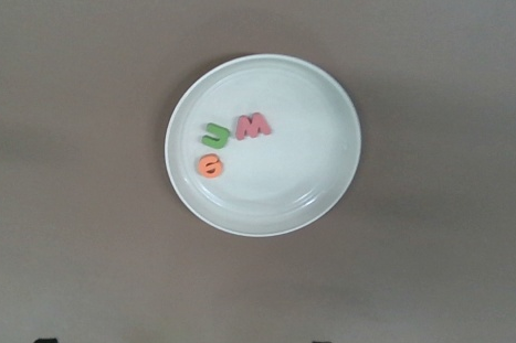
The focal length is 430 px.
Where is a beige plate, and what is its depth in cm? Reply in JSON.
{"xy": [303, 150], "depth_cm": 45.4}
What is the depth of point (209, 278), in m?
0.54
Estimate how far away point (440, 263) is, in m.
0.52
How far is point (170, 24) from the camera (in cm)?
40.1
